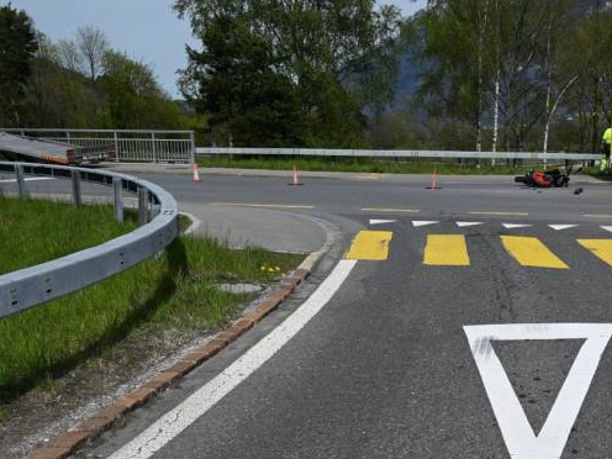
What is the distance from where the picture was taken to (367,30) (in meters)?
42.1

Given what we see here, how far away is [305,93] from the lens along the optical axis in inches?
1586

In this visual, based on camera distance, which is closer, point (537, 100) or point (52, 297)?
point (52, 297)

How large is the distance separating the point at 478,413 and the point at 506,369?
856mm

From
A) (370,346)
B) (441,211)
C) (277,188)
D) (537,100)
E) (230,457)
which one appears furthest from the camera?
(537,100)

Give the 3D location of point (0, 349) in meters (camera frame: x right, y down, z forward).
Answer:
(-2.25, 0.89, 5.11)

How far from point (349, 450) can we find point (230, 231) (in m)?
8.08

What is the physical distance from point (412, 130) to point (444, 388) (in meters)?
62.7

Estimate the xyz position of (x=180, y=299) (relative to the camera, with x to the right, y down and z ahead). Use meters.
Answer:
(-1.22, 0.69, 6.64)

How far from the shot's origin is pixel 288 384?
4609mm

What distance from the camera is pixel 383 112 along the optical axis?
45846 millimetres

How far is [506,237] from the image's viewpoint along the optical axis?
11.2 meters

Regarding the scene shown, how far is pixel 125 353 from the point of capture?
521 cm

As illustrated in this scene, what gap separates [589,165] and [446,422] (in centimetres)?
3069

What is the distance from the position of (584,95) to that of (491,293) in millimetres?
48752

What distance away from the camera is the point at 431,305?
6.66 metres

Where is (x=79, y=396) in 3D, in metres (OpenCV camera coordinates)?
(-1.44, 1.07, 4.37)

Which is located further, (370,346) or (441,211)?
(441,211)

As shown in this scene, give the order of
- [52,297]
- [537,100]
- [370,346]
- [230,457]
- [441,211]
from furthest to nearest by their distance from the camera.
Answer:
[537,100], [441,211], [370,346], [52,297], [230,457]

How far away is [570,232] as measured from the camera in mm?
11678

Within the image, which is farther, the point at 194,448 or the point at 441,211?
the point at 441,211

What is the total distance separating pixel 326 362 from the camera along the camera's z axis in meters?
5.05

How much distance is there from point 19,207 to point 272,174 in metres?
13.1
